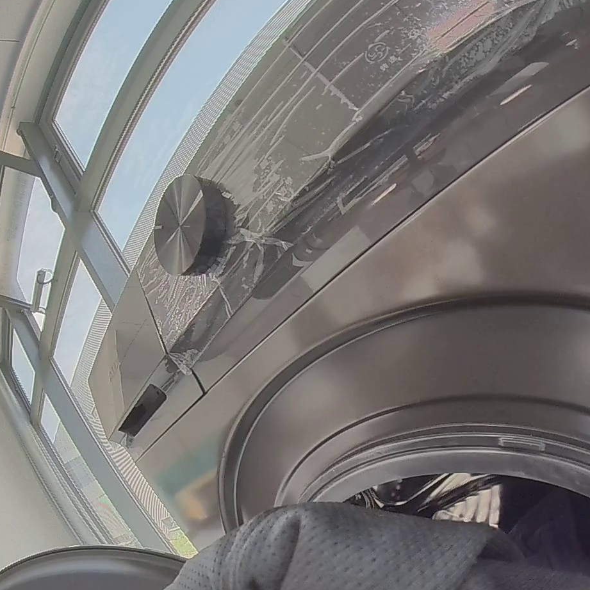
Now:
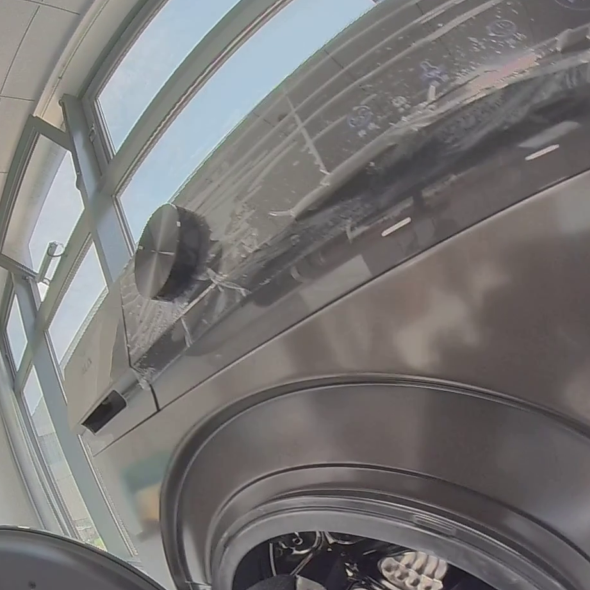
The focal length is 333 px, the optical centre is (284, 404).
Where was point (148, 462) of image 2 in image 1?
[197, 452]
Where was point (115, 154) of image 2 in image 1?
[84, 169]
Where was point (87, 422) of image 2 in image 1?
[123, 427]
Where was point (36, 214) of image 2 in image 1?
[17, 246]
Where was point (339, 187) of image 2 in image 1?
[374, 119]
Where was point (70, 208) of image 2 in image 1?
[49, 234]
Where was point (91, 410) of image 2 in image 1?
[125, 415]
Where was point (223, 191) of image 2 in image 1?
[241, 151]
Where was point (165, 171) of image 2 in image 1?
[138, 175]
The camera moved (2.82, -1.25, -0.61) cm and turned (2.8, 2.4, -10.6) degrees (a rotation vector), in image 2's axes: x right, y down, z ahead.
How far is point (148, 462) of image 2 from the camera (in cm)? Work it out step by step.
In image 1: (197, 452)
Lens distortion: too large to triangulate
Depth by eye ≈ 28.2 cm
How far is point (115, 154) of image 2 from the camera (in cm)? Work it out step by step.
In image 1: (84, 169)
Lens distortion: too large to triangulate
Depth by eye ≈ 133.4 cm
